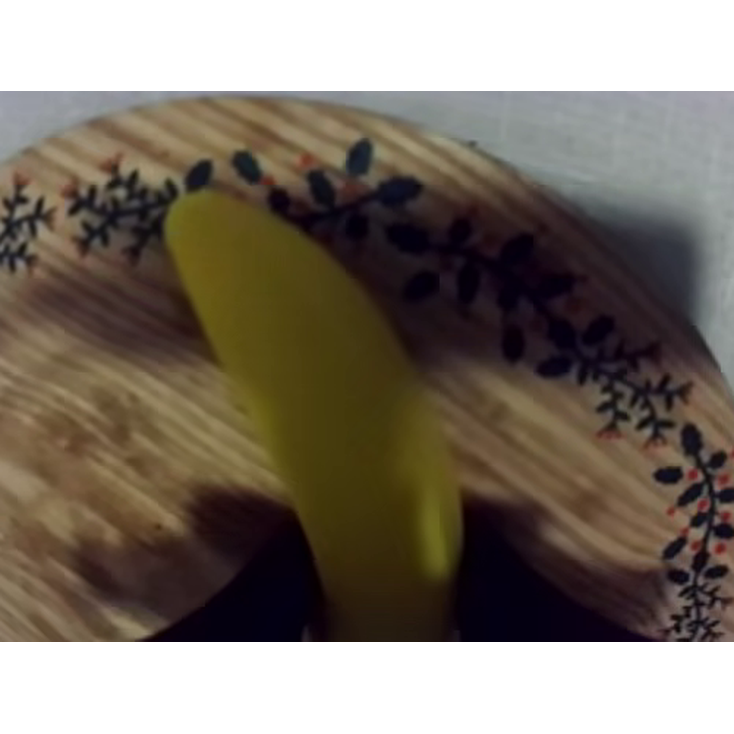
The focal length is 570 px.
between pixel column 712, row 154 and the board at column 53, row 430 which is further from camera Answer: the board at column 53, row 430
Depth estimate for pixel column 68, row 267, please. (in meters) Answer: roughly 0.126m
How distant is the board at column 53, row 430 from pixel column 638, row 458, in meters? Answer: roughly 0.155m
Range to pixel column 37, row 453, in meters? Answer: roughly 0.144m
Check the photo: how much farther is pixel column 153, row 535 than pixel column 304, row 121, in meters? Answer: roughly 0.037m
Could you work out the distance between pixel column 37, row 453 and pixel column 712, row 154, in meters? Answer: roughly 0.204m
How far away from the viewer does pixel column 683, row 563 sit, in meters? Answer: roughly 0.131m
